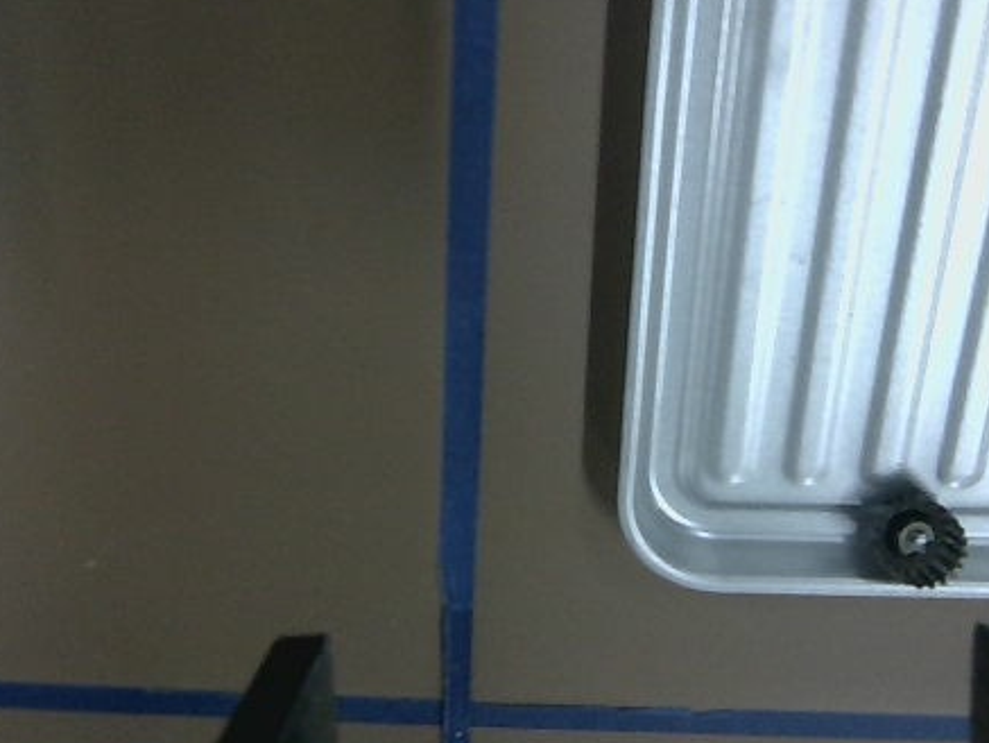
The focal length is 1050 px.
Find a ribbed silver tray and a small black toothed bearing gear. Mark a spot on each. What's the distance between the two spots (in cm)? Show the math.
Ribbed silver tray: at (962, 205), depth ≈ 24.6 cm
Small black toothed bearing gear: at (913, 540), depth ≈ 26.9 cm
Difference in the image plane ≈ 8.4 cm
Depth difference = 26.9 - 24.6 = 2.3 cm
Straight-line distance = sqrt(difference in the image plane^2 + depth difference^2) = sqrt(8.4^2 + 2.3^2) = 8.7 cm
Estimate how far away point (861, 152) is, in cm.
24.0
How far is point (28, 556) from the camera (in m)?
0.284
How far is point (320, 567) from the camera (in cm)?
28.6
